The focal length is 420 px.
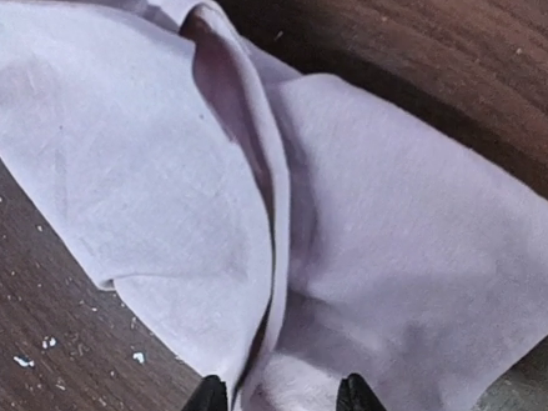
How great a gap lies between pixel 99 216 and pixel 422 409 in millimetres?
99

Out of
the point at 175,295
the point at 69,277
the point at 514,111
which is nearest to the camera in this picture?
the point at 514,111

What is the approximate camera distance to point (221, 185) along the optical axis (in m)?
0.10

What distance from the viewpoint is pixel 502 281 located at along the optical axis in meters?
0.08

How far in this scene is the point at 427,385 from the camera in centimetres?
9.2

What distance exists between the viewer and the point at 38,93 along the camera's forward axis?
122mm

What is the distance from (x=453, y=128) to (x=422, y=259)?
31mm

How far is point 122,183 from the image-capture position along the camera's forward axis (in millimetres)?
109

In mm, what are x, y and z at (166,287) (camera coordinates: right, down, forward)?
(-29, 23, 112)

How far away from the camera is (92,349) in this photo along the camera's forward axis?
15.0 cm

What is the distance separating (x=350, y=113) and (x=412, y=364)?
61 millimetres

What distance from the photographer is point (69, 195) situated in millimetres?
116

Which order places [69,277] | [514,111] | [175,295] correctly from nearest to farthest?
[514,111] → [175,295] → [69,277]

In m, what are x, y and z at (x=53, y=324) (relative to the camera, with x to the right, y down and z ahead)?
(-0.092, 0.051, 0.157)

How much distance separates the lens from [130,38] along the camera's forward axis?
8.9 centimetres

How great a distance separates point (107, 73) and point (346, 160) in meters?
0.06

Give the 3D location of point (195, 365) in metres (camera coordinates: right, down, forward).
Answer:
(-0.023, 0.047, 0.117)

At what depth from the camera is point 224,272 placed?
103 millimetres

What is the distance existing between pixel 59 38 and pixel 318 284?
0.10 meters

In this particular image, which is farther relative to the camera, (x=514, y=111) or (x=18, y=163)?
(x=18, y=163)

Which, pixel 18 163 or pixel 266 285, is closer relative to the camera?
pixel 266 285

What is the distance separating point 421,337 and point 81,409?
151 millimetres
